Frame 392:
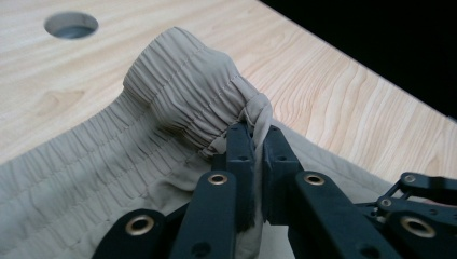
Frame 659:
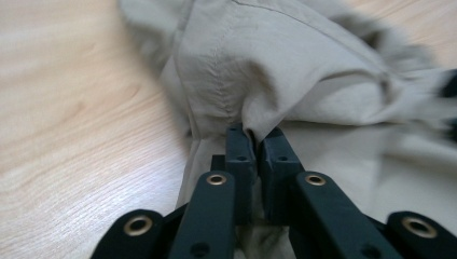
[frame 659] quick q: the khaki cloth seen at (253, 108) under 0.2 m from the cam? yes
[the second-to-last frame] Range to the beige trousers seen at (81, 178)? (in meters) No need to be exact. The picture puts the beige trousers seen at (81, 178) at a depth of 0.16 m.
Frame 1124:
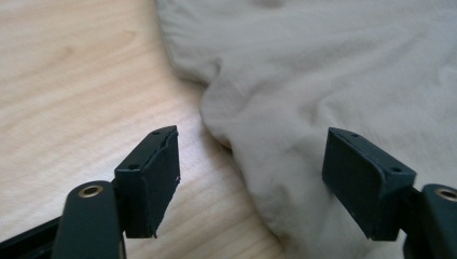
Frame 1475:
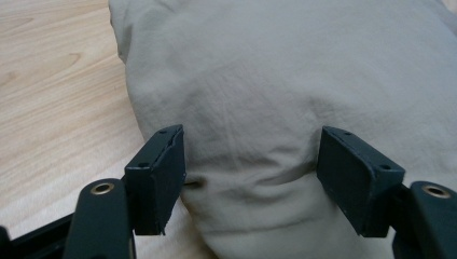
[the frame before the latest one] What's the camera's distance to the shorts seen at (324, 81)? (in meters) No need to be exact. The z-distance from the camera to the shorts seen at (324, 81) is 0.16 m.
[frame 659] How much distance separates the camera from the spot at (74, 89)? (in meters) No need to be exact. The z-distance from the camera to the spot at (74, 89) is 0.18 m.
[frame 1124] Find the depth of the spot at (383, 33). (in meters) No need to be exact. The distance from the camera to the spot at (383, 33) is 0.19 m.
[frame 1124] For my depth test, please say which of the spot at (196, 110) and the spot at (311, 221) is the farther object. Of the pair the spot at (196, 110) and the spot at (311, 221), the one farther out is the spot at (196, 110).
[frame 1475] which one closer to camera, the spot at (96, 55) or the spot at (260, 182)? Of the two, the spot at (96, 55) and the spot at (260, 182), the one nearest the camera is the spot at (260, 182).
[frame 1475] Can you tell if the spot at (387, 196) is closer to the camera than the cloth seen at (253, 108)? yes
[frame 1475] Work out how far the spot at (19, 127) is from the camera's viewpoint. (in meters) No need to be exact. The spot at (19, 127) is at a depth of 0.14 m.
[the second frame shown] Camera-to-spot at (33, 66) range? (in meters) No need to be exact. The camera is separated from the spot at (33, 66) by 0.19 m.
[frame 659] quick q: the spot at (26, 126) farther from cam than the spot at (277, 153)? yes
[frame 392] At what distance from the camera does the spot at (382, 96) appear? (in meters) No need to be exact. Seen from the camera, the spot at (382, 96) lies at a depth of 0.29 m.
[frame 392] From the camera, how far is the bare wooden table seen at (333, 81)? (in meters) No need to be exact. The z-distance from the camera to the bare wooden table seen at (333, 81) is 0.29 m.
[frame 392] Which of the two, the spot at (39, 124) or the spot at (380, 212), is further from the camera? Out of the spot at (39, 124) and the spot at (380, 212), the one further from the camera is the spot at (39, 124).
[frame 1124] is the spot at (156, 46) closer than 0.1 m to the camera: no
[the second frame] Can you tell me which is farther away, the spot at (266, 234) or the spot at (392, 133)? Given the spot at (266, 234) and the spot at (392, 133), the farther one from the lens is the spot at (392, 133).
